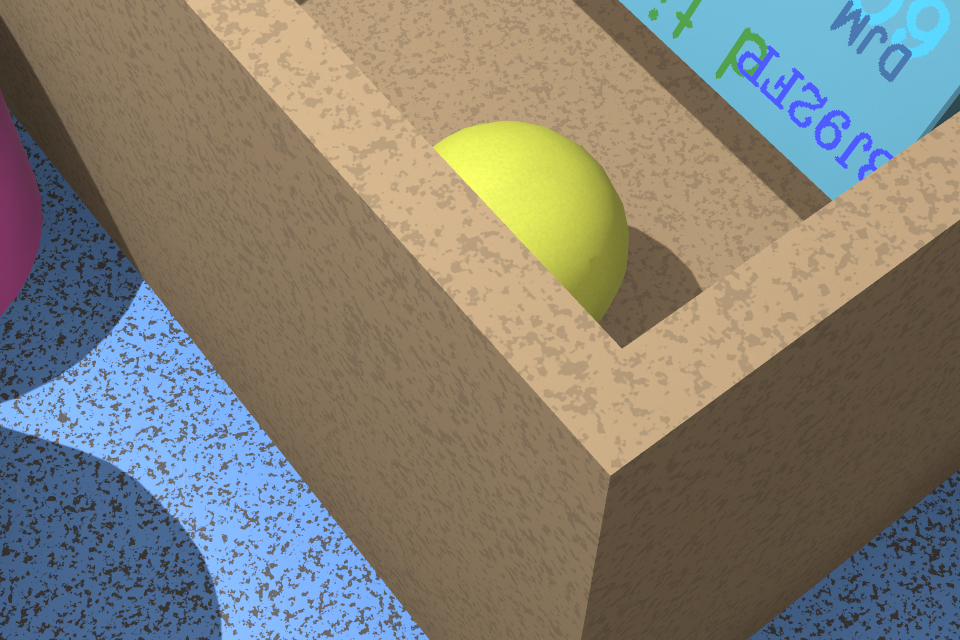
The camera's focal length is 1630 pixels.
Going by depth from the camera, is the spot at pixel (342, 31) the nearer one relative to the spot at pixel (42, 56)?
No
Going by depth from the camera, is the spot at pixel (228, 242) the nearer one relative to the spot at pixel (629, 208)?
Yes
Going by depth from the camera, is the spot at pixel (358, 176) the nearer one relative to the spot at pixel (522, 31)?
Yes
How far is the spot at pixel (340, 513) located from the spot at pixel (42, 56)?
About 12.6 cm
What's the depth to the spot at pixel (340, 513)?
About 38.5 cm
